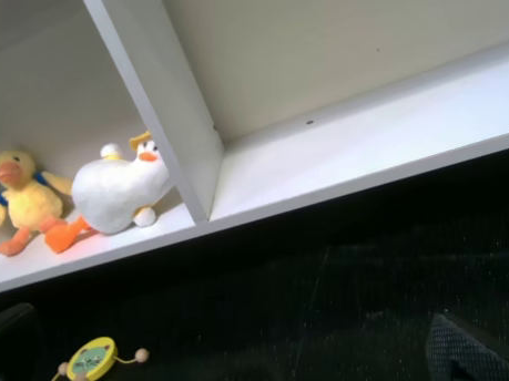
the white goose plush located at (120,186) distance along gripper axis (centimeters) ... 24
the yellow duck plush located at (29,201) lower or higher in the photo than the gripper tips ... higher
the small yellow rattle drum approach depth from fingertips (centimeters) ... 16
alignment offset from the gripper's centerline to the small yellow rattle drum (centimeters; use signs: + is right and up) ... (-12, -22)
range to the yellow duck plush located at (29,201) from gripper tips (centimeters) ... 42
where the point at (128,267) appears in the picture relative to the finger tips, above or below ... above
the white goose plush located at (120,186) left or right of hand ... left
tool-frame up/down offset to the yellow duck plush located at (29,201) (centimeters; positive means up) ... -13
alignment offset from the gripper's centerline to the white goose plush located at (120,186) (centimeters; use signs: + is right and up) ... (-9, -7)
